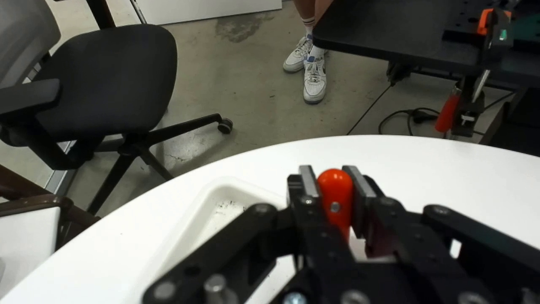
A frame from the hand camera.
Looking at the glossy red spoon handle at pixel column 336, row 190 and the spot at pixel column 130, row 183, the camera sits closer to the glossy red spoon handle at pixel column 336, row 190.
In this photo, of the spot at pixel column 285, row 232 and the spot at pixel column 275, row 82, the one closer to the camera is the spot at pixel column 285, row 232.
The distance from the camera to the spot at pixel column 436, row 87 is 1.4 m.
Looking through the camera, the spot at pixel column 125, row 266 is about 0.3 m away.
